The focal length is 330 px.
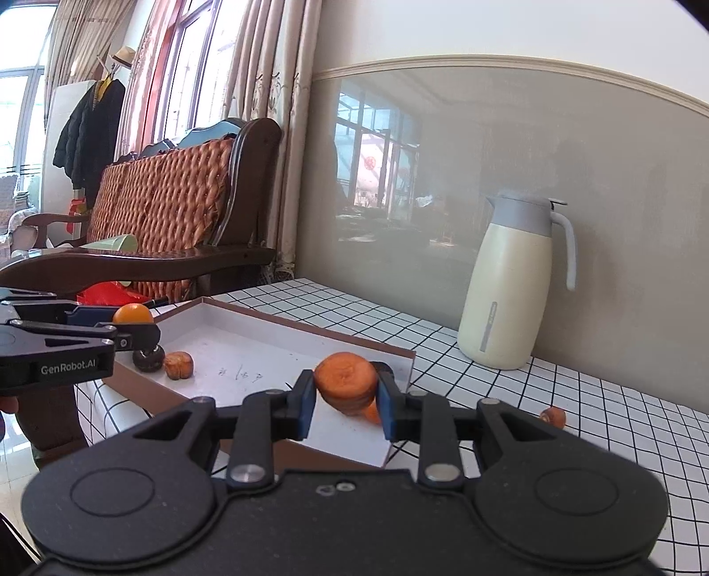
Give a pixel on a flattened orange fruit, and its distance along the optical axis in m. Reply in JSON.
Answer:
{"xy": [346, 381], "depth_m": 0.129}

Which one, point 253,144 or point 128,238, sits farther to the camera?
point 128,238

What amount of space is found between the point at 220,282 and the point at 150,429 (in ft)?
2.36

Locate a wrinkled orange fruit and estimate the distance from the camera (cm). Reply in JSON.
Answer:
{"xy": [178, 364], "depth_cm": 34.5}

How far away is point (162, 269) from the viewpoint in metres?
0.58

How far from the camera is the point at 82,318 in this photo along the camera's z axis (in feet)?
0.58

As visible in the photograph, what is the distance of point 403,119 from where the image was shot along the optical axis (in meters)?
0.64

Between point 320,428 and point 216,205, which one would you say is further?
point 216,205

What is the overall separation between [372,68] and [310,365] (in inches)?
27.09

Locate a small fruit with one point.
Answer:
[553,417]

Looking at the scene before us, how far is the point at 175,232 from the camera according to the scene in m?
0.82

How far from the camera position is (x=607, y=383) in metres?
0.44

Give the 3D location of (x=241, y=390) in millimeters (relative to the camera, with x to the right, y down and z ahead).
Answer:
(-119, 100, 354)

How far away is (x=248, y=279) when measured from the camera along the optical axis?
0.82m

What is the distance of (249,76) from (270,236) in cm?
49.6

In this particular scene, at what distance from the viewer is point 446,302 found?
0.66m

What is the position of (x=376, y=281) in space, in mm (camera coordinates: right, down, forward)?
(69, -47, 750)

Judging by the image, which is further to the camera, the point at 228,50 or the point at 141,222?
the point at 228,50

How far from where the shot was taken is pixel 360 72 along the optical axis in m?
0.67

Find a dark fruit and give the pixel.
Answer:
[149, 358]

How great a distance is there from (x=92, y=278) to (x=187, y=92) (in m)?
1.75
